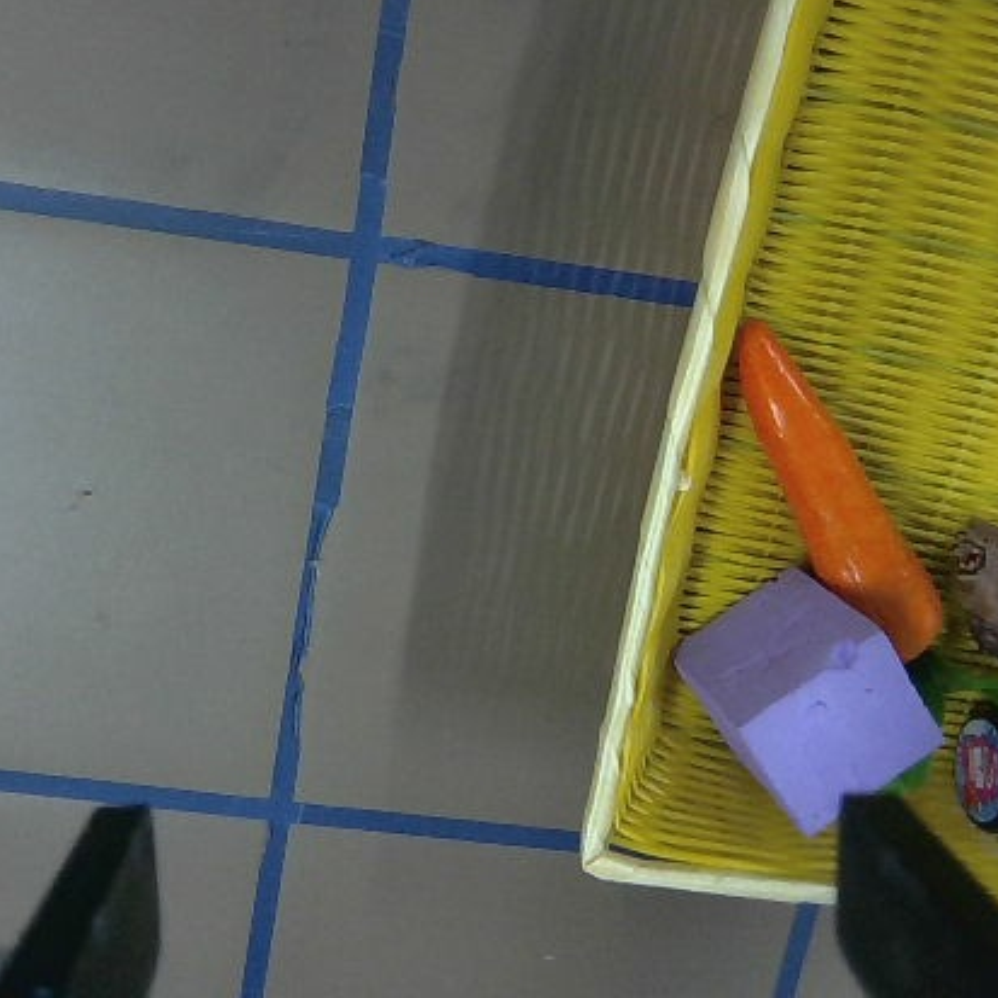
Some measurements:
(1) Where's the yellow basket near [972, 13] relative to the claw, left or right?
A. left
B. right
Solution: B. right
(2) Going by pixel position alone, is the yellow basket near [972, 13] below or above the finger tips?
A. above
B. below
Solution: A. above
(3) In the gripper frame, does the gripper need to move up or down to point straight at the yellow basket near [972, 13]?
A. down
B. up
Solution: B. up
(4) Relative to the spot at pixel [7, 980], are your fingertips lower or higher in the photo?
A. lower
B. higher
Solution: B. higher
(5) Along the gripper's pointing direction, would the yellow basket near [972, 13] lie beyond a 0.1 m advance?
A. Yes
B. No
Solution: A. Yes
